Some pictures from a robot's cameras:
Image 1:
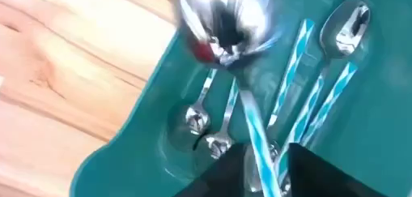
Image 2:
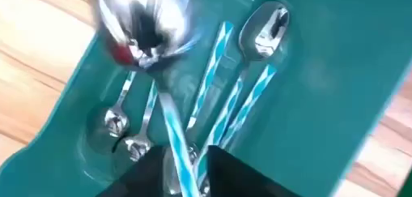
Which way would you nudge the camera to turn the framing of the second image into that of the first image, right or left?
Left
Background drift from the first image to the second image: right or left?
Left
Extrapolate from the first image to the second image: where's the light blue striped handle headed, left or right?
Left
